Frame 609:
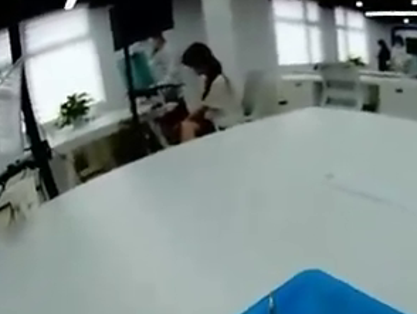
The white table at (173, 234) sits thirty-six centimetres from the camera.
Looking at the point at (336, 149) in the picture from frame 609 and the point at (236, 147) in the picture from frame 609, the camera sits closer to the point at (336, 149) in the picture from frame 609.
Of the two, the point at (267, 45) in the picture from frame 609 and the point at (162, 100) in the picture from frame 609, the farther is the point at (267, 45) in the picture from frame 609.
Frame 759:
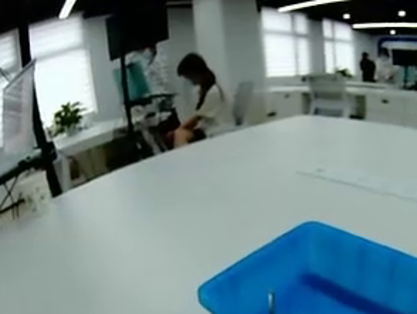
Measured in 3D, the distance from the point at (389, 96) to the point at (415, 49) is three hundred twenty-seven centimetres.
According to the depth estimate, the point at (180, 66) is two hundred eighteen centimetres from the camera.
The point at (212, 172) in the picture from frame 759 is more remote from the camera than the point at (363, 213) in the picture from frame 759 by twenty-six centimetres.
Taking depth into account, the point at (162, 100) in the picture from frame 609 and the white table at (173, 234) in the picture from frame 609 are two hundred eleven centimetres apart.
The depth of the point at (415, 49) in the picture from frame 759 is four hundred twenty-nine centimetres.
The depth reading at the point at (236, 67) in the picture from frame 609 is four hundred nine centimetres.
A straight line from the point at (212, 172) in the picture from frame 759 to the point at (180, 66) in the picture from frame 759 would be one hundred seventy-six centimetres long.
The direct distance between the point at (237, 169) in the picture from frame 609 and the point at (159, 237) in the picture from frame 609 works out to twenty-two centimetres.
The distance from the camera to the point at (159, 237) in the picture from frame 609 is thirty-six centimetres.
